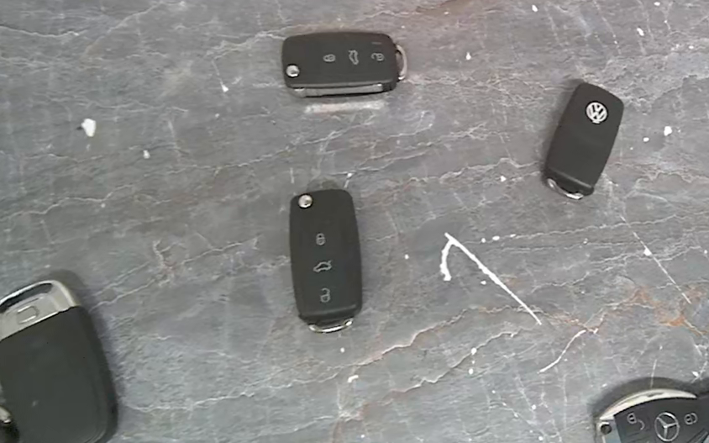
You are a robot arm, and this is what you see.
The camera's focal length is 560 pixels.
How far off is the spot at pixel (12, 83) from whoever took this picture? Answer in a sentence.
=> That's 367 mm.
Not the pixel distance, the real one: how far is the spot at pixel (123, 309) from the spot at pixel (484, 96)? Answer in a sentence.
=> That's roughly 222 mm.
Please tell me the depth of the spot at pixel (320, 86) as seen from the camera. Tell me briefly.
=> About 334 mm.
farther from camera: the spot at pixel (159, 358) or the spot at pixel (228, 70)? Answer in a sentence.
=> The farther one is the spot at pixel (228, 70).
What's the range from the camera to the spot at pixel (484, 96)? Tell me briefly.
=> Maybe 338 mm.
